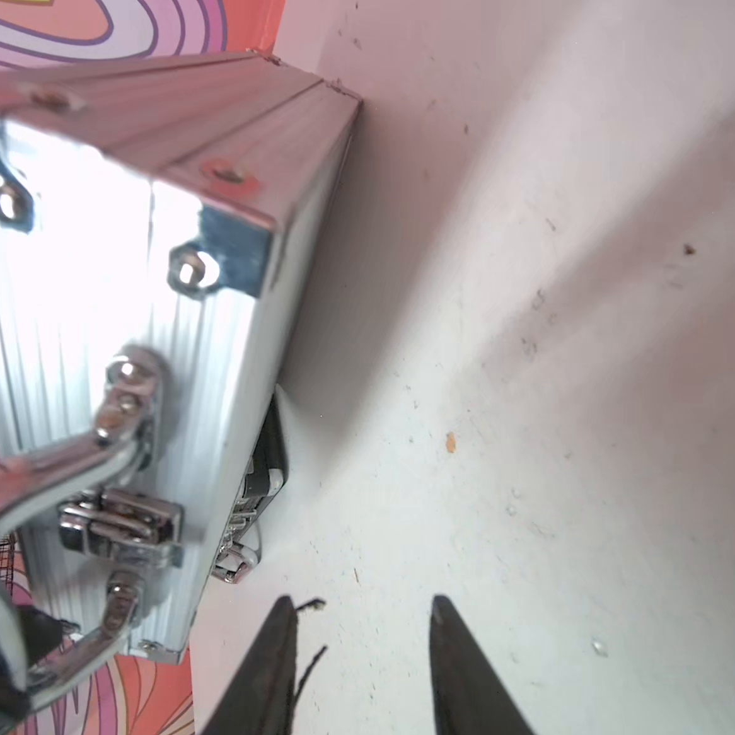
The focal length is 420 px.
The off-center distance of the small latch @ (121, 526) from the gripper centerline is 6.7 cm to the left.
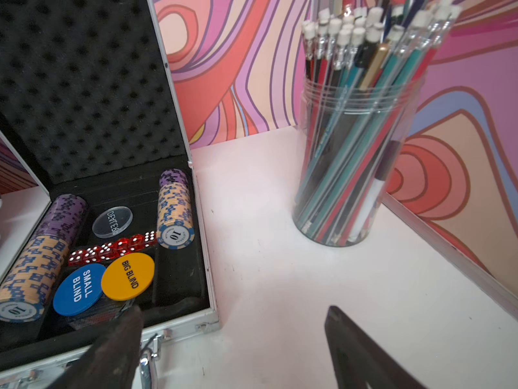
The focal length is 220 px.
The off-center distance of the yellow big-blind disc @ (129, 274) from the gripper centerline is 10.7 cm to the left.
